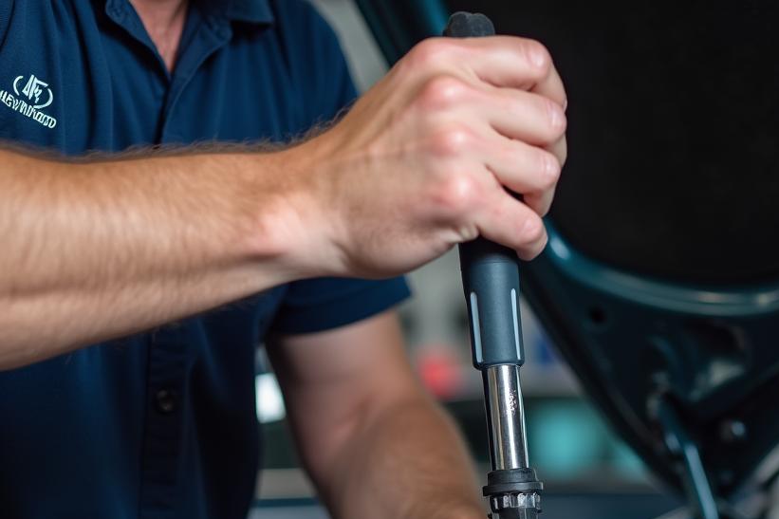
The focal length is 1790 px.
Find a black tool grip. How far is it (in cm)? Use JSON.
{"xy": [488, 264], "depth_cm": 134.2}
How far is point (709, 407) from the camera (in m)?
1.854
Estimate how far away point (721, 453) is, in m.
1.903
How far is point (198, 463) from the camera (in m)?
1.807
